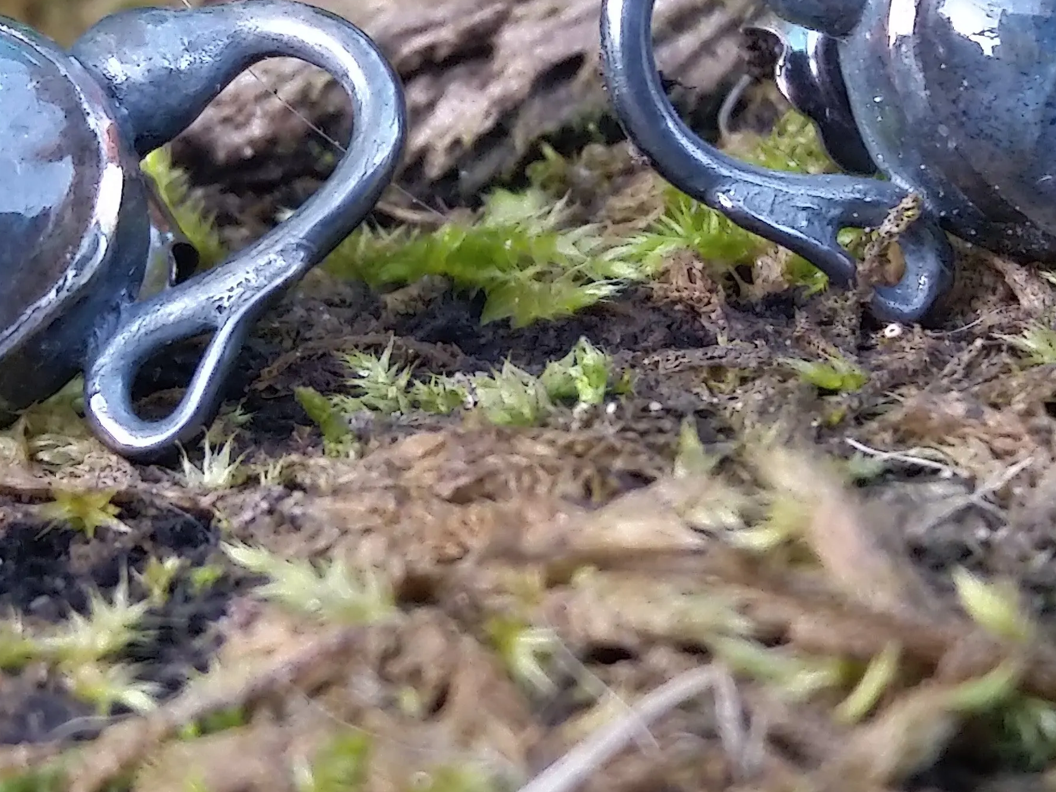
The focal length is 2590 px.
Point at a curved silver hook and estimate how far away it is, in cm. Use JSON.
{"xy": [287, 252], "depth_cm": 6.5}
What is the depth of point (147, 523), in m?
0.063
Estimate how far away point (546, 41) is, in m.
0.075
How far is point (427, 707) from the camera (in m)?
0.055
